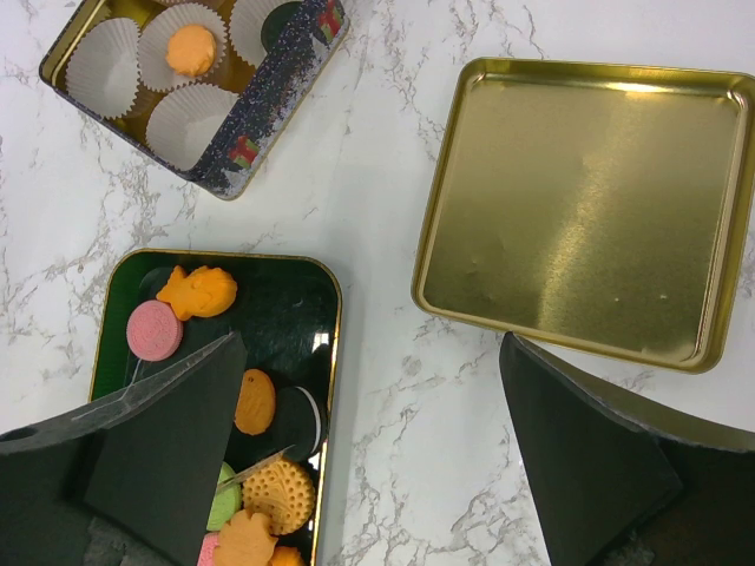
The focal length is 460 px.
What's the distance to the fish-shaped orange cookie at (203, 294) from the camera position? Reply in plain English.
It's 31.7 cm away.
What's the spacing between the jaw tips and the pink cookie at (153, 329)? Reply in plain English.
About 24.6 cm from the pink cookie at (153, 329).
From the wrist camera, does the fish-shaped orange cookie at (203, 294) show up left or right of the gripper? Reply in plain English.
Left for the fish-shaped orange cookie at (203, 294).
